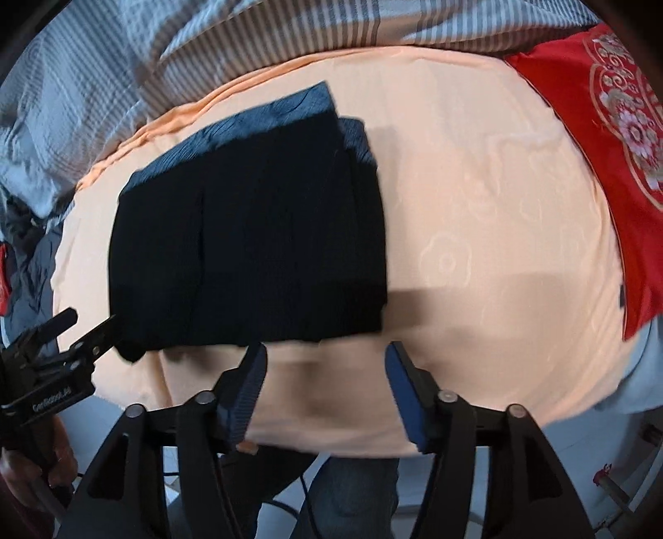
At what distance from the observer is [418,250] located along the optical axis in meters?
0.192

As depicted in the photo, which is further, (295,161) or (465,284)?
(465,284)

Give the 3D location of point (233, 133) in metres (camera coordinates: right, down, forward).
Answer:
(-0.068, -0.108, 0.159)

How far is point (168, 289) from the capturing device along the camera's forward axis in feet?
0.539

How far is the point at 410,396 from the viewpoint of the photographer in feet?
0.254

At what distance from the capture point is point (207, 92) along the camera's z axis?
0.934 feet

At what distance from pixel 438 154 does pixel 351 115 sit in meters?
0.101

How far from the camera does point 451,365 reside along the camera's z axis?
0.580ft

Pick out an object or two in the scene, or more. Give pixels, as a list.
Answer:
- glossy red fabric (601, 137)

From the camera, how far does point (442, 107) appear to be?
20.3 cm

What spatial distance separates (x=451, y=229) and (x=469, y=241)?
0.018 m

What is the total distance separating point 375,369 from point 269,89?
13.88 inches

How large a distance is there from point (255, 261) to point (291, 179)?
0.054m

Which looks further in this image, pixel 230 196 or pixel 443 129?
pixel 443 129

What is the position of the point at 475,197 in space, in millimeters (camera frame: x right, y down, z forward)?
(129, -70, 184)

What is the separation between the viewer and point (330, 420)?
0.200m

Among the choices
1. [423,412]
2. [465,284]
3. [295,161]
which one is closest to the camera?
[423,412]

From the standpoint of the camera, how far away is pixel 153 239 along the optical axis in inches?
6.80
